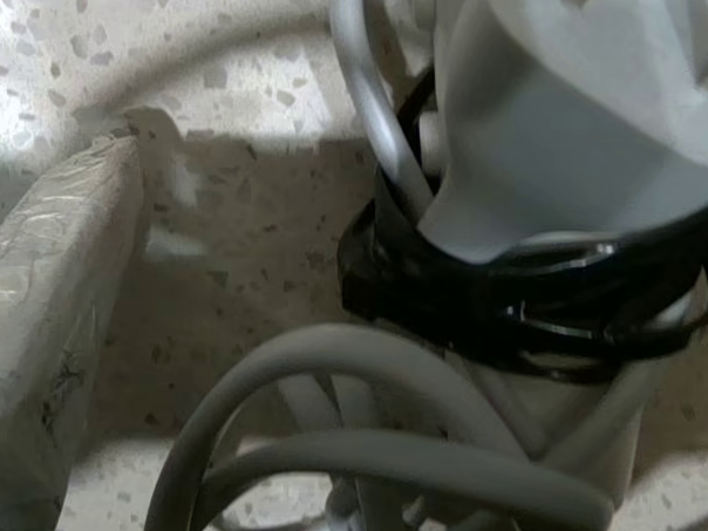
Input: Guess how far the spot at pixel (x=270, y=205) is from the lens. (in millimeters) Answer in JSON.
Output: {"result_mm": 151}
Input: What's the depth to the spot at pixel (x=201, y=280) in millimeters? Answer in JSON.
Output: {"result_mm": 159}
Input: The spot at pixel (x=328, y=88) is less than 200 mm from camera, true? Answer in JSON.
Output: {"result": true}
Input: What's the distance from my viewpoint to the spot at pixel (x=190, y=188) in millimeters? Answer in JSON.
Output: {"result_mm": 150}
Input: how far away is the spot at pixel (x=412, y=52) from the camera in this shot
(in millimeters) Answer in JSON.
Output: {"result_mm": 129}
